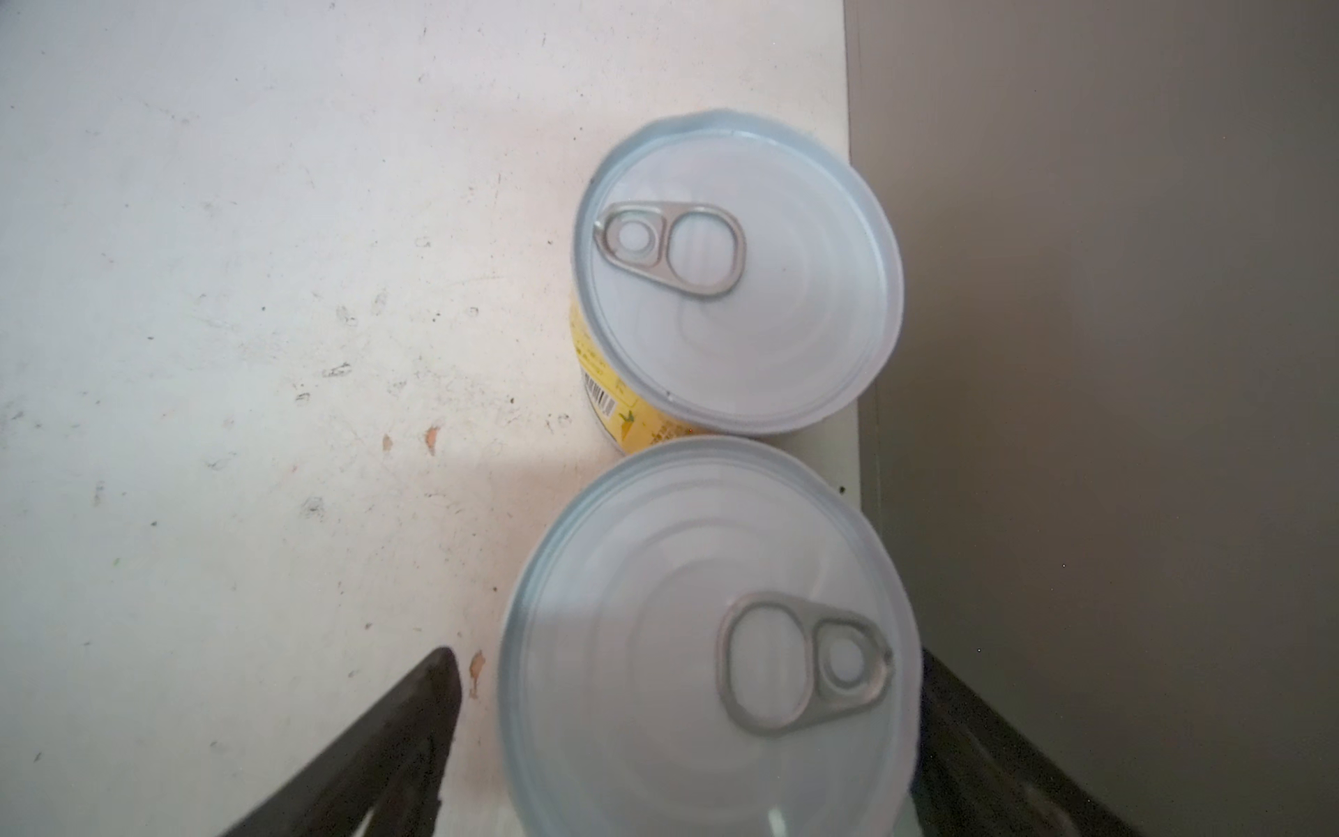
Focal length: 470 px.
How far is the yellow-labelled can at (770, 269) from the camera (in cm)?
10.7
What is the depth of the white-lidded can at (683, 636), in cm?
7.6
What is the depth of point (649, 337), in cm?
9.8
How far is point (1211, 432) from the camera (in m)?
0.069
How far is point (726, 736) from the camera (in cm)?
7.0
